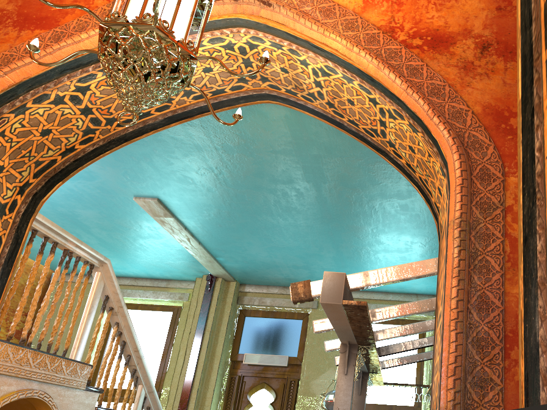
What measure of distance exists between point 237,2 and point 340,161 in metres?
2.43

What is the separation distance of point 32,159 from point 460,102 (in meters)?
3.56

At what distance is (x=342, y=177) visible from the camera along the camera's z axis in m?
6.56

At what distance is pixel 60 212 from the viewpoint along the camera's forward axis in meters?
9.22

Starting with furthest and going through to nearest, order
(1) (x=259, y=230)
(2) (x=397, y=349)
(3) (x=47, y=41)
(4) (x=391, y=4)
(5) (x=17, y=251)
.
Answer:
(1) (x=259, y=230) → (2) (x=397, y=349) → (5) (x=17, y=251) → (3) (x=47, y=41) → (4) (x=391, y=4)

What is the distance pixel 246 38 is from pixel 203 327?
7.41m

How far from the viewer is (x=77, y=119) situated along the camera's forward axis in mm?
4975

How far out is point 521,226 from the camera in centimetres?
100

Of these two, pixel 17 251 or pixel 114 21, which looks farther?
pixel 17 251

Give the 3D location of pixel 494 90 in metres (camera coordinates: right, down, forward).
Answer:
(1.55, -0.84, 3.56)

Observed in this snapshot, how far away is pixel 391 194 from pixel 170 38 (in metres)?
4.44

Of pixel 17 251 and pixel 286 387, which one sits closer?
pixel 17 251

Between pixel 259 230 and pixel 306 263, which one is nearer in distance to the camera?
pixel 259 230

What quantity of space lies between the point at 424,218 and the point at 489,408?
15.7 feet

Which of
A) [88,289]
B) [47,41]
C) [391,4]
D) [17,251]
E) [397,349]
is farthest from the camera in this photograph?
[88,289]

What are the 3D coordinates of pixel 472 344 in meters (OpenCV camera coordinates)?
(1.15, 0.81, 2.82)

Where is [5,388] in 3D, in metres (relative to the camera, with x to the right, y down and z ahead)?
(-2.18, 1.58, 5.04)

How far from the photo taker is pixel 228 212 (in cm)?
817

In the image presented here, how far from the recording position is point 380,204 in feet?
23.2

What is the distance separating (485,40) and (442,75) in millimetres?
454

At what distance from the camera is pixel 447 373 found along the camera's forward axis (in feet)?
9.01

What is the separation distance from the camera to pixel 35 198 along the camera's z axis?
5.24m

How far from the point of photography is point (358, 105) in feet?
14.4
